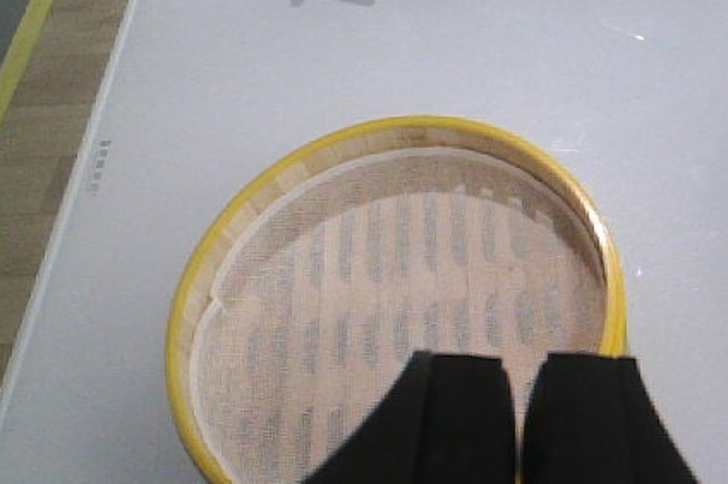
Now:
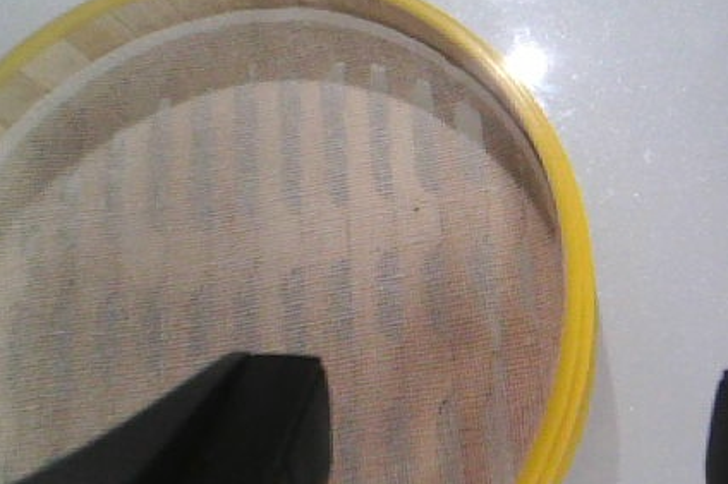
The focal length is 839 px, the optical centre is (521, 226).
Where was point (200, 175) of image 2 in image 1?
[372, 248]
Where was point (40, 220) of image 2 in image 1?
[270, 273]
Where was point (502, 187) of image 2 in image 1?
[566, 254]
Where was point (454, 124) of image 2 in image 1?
[535, 218]
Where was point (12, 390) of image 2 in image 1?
[249, 375]
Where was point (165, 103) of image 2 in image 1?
[352, 205]
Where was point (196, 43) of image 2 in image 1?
[375, 168]
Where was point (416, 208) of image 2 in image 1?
[511, 268]
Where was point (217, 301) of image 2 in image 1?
[381, 323]
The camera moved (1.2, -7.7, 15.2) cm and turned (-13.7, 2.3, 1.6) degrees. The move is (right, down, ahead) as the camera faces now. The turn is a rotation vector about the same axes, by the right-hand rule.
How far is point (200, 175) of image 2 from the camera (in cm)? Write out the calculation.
Same point in image 1: (372, 248)
Lens distortion: small
Corrected for the turn = (372, 248) rotated by (13.7, -2.3, -1.6) degrees = (331, 49)
Parallax in x = 331 − 200 = 131 px
Pixels from centre = 331 − 521 = -190 px
Depth = (focal length × move right − pixels from centre × move ahead) / parallax = (839 × 1.2 − (-190) × 15.2) / 131 = (1006.8 − (-2888)) / 131 = 3894.8 / 131 = 29.7 cm
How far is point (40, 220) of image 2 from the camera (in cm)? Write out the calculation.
Same point in image 1: (270, 273)
Lens distortion: small
Corrected for the turn = (270, 273) rotated by (13.7, -2.3, -1.6) degrees = (227, 78)
Parallax in x = 227 − 40 = 187 px
Pixels from centre = 227 − 521 = -294 px
Depth = (focal length × move right − pixels from centre × move ahead) / parallax = (839 × 1.2 − (-294) × 15.2) / 187 = (1006.8 − (-4468.8)) / 187 = 5475.6 / 187 = 29.3 cm
